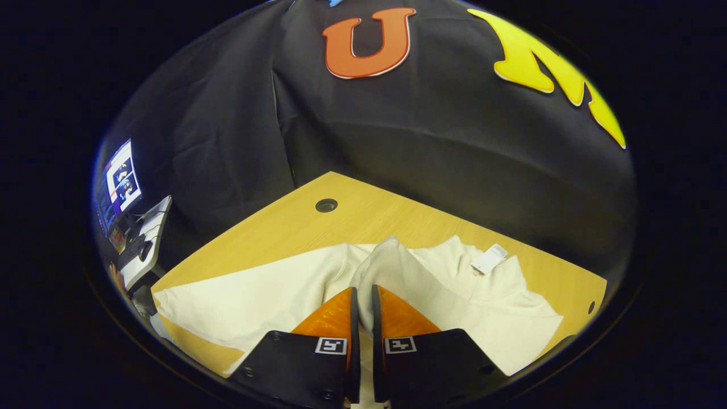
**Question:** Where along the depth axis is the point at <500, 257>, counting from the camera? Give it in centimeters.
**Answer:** 25.6 centimeters

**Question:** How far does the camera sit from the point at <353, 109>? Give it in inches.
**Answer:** 16.9 inches

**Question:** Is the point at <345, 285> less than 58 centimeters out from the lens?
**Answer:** yes

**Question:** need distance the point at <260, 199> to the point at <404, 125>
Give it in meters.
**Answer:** 0.689 meters

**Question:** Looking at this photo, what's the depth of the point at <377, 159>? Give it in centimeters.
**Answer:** 47.6 centimeters

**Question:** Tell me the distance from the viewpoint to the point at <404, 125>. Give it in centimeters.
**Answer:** 37.2 centimeters

